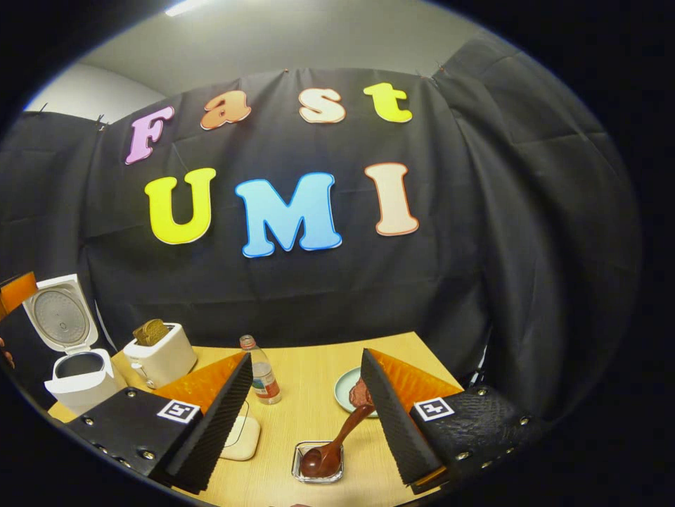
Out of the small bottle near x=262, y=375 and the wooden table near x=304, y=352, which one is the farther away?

The wooden table

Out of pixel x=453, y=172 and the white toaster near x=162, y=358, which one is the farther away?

Pixel x=453, y=172

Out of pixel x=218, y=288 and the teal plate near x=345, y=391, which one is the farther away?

Pixel x=218, y=288

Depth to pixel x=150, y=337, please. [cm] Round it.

40 centimeters

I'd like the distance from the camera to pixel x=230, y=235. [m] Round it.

0.74 meters

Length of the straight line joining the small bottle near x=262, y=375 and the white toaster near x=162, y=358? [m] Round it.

0.29 meters

